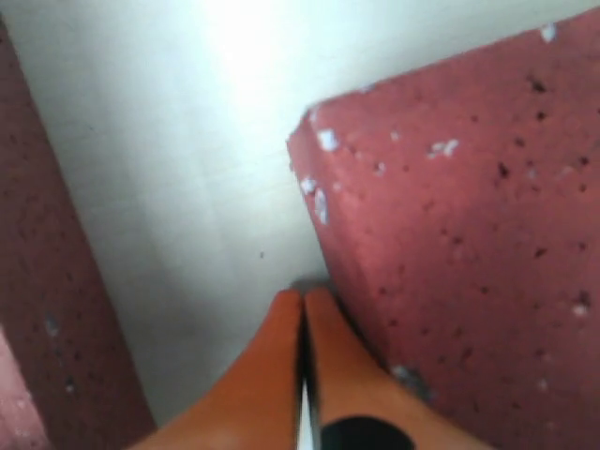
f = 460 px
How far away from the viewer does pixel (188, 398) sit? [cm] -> 12.8 centimetres
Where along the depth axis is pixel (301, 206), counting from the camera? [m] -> 0.123 metres
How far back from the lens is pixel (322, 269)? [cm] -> 12.8 centimetres
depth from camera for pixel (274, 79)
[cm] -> 11.4 centimetres
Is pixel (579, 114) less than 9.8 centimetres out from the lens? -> yes
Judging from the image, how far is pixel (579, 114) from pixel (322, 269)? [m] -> 0.074 metres
